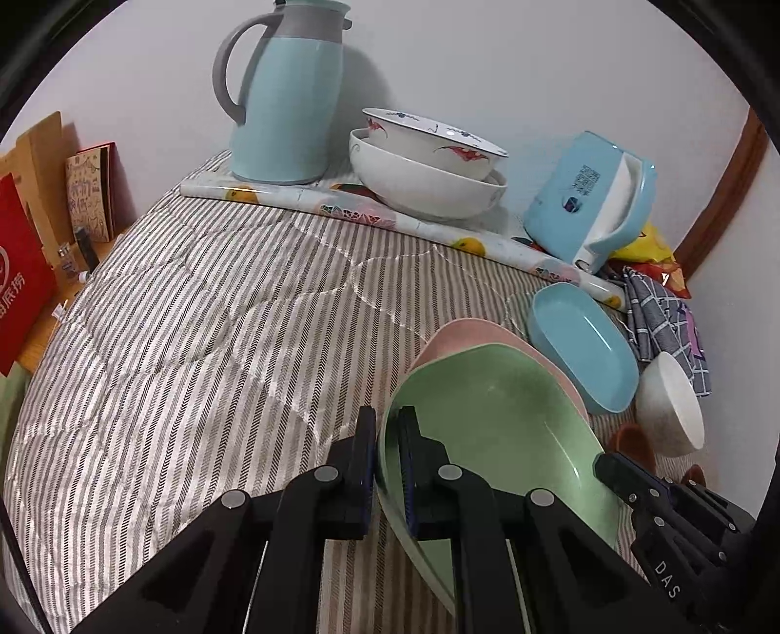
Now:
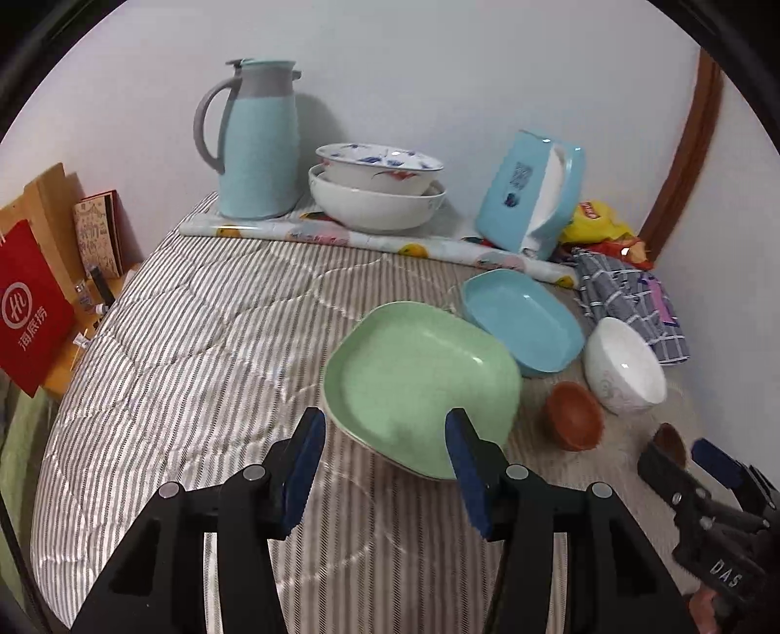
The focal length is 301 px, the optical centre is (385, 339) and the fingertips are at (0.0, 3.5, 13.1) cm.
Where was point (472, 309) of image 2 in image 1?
[537, 327]
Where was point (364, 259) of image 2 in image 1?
[412, 248]
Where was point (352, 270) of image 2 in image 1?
[399, 261]
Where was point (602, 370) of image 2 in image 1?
[660, 413]
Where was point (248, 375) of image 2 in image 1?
[266, 400]
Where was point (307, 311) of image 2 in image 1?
[346, 312]
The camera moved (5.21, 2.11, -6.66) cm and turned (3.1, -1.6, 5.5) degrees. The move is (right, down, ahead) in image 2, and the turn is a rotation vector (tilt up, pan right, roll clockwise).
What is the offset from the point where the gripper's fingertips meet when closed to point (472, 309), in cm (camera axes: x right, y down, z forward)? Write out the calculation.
Match in image 1: (537, 327)
Lens distortion: too large to triangulate
Depth ~ 31.5 cm
Right of the camera ~ 9.4 cm
Down from the camera ~ -3.2 cm
From the fingertips = (right, down, depth) - fingertips = (9.4, -3.2, 31.5) - (0.0, 3.5, 13.1) = (9.4, -6.7, 18.4) cm
Between the fingers? no
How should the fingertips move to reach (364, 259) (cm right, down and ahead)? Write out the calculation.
Match in image 1: (412, 248)
Lens distortion: small
Corrected for the turn = (412, 248) rotated by (-3.1, 1.6, -5.5) degrees = (412, 263)
Shift in x = 412 - 364 = 48 px
Pixels from centre = 412 - 385 = 27 px
Depth = (focal length * move right - pixels from centre * move ahead) / shift = (301 * 5.21 - 27 * (-6.66)) / 48 = (1568.21 - (-179.82)) / 48 = 1748.03 / 48 = 36.4 cm
Right of the camera ~ -2.6 cm
Down from the camera ~ -10.0 cm
From the fingertips = (right, down, depth) - fingertips = (-2.6, -10.0, 36.4) - (0.0, 3.5, 13.1) = (-2.6, -13.5, 23.3) cm
Between the fingers? no
